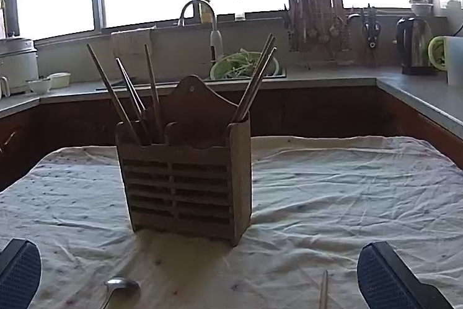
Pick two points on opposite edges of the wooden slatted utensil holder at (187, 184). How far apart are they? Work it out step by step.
Actual size ≈ 18.9 cm
Edge pixels: (182, 79), (185, 234)
Size in pixels = √((185 - 182)² + (234 - 79)²) = 155 px
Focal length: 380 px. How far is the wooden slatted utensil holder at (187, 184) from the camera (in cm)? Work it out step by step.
Distance = focal length · actual size / size in pixels = 380 · 18.9 / 155 = 46.3 cm
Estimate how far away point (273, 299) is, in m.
0.32
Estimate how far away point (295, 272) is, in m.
0.35
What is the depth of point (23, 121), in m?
1.53
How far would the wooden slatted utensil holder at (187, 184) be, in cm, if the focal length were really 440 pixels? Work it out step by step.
Distance = focal length · actual size / size in pixels = 440 · 18.9 / 155 = 53.7 cm
